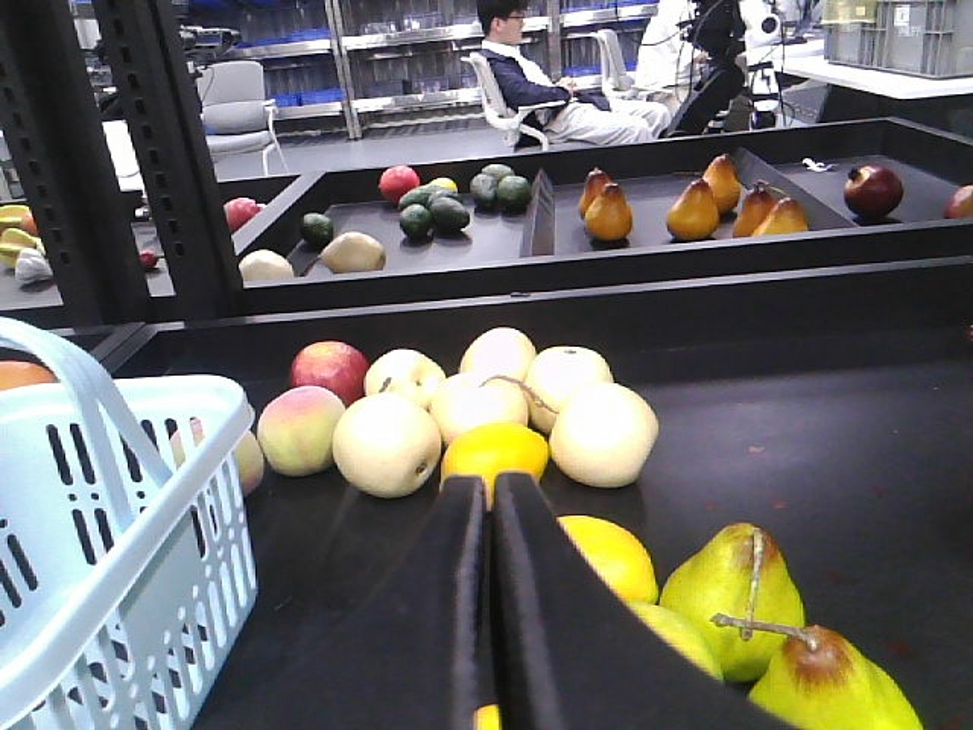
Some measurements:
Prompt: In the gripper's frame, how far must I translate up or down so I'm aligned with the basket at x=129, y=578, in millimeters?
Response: Down by 142 mm.

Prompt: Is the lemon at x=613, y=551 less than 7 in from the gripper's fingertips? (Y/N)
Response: N.

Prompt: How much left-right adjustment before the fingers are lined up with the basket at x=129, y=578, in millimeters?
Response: Left by 151 mm.

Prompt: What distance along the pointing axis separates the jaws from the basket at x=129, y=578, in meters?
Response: 0.170 m.

